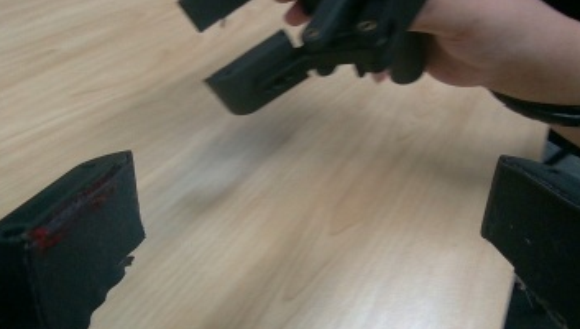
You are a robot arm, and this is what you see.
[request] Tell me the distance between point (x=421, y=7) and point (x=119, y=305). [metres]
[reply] 0.215 metres.
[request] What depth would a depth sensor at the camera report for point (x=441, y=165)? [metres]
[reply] 0.328 metres.
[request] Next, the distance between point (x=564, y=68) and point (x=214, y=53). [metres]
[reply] 0.279 metres.
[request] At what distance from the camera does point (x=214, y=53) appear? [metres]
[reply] 0.351 metres.
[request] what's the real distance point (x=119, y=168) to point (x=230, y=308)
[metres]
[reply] 0.159 metres.
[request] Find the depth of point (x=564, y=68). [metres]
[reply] 0.192 metres.
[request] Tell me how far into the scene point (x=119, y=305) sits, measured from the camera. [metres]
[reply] 0.196 metres.
